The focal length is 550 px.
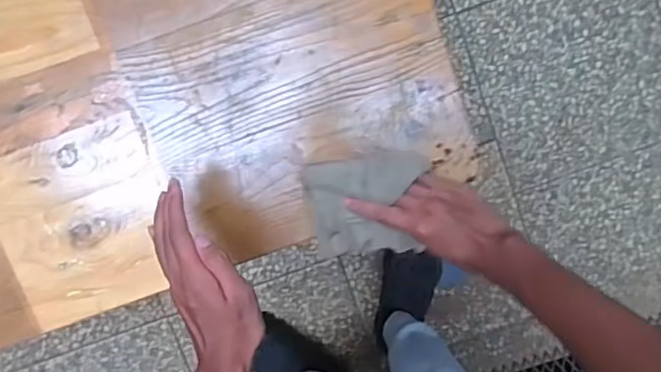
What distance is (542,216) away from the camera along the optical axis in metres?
1.191

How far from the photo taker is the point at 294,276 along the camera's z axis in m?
1.204

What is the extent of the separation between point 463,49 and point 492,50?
60mm

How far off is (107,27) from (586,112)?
3.134 ft

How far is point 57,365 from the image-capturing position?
47.61 inches

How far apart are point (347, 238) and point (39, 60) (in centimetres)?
40.3

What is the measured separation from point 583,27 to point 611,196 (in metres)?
0.360

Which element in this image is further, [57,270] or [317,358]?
[317,358]

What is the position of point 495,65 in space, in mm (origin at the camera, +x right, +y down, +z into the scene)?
(341, -249, 1147)

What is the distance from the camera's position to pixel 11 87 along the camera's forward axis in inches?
24.61

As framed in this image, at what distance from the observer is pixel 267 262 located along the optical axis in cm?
120.1

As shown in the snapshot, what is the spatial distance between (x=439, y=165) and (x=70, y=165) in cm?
42.5

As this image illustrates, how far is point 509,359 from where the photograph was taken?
4.027 ft

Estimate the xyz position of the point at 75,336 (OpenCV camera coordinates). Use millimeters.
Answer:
(-558, 329, 1210)

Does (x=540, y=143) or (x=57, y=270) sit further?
(x=540, y=143)

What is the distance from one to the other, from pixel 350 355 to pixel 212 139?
75.5cm

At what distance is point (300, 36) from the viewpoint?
624mm

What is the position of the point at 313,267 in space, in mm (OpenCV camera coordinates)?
(-37, 175, 1198)

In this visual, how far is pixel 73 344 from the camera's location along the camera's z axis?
1.213m

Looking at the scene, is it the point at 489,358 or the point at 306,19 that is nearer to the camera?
the point at 306,19

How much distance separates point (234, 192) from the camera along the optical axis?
2.147ft
